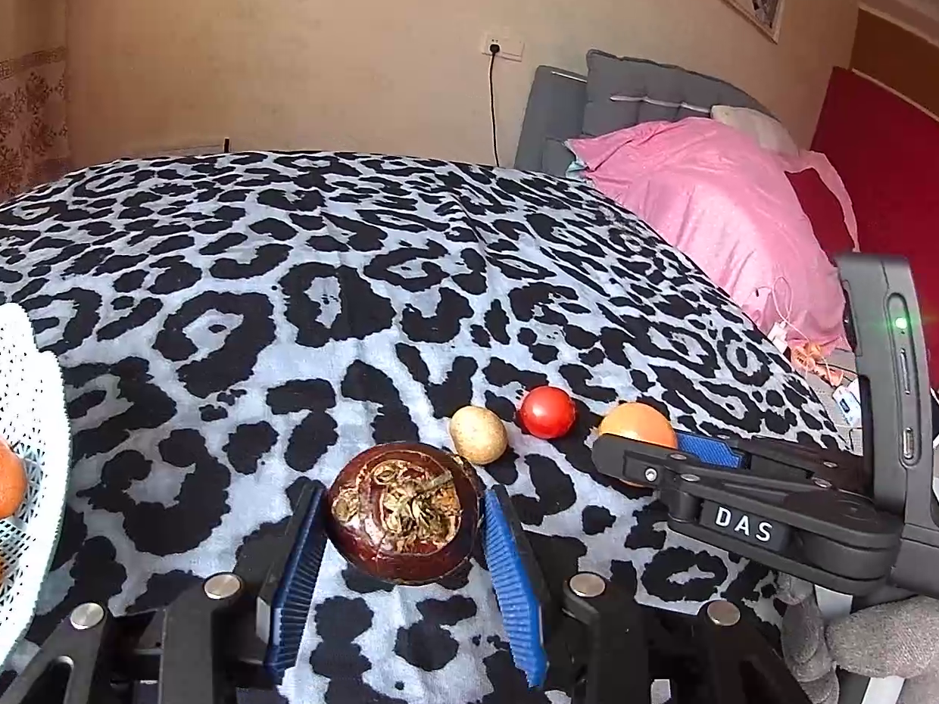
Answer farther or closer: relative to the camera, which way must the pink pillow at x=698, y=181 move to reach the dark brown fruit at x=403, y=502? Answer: Closer
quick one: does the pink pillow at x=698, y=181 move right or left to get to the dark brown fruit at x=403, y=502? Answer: Left
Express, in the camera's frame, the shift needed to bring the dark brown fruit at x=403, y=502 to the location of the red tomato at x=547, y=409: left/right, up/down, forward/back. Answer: Right: 7.2 centimeters, up: 1.5 centimeters, forward: 11.6 centimeters
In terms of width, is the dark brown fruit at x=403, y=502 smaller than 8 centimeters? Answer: Yep
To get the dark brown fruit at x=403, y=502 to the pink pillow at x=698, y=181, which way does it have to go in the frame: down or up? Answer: Up
